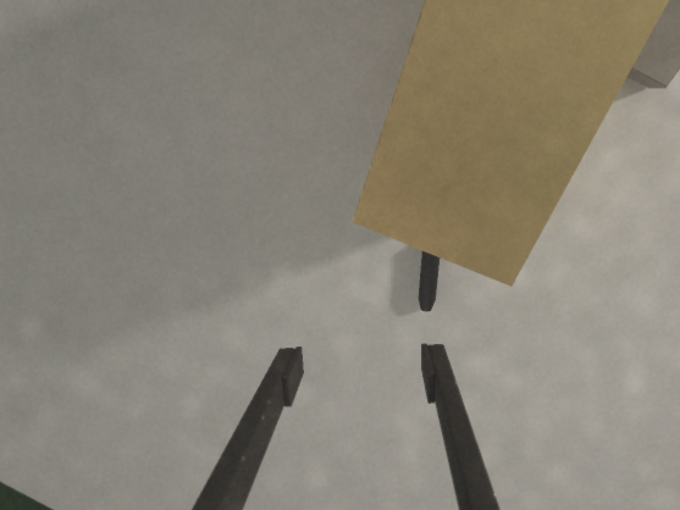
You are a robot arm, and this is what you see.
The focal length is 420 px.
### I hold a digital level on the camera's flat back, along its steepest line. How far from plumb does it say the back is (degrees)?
~63°

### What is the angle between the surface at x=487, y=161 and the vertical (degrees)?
~90°

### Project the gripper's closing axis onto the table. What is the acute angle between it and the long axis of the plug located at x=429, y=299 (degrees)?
~86°

